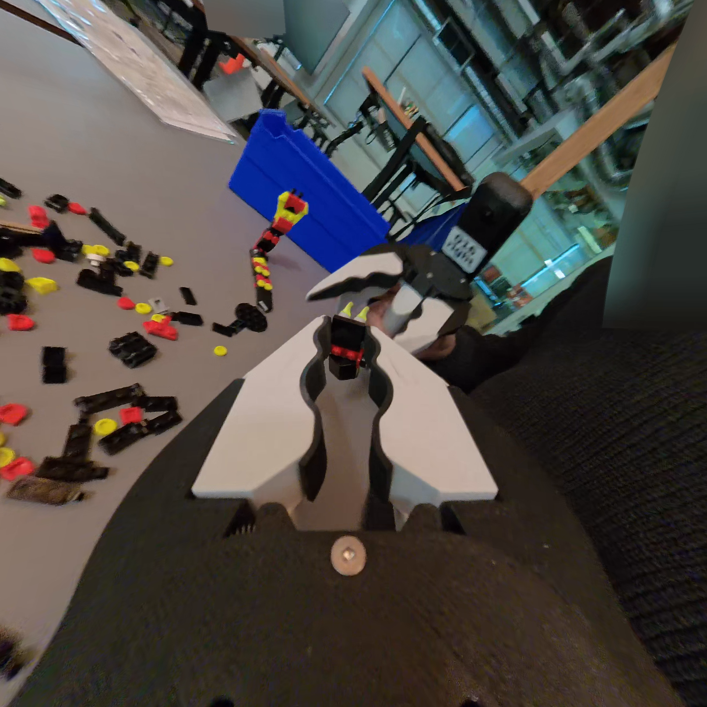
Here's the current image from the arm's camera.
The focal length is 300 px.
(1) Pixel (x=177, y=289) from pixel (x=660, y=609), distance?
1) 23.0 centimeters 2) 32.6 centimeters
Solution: 2) 32.6 centimeters
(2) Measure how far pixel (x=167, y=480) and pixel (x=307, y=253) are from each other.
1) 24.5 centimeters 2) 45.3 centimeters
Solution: 2) 45.3 centimeters
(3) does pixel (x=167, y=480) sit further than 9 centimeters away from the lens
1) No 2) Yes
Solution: 1) No
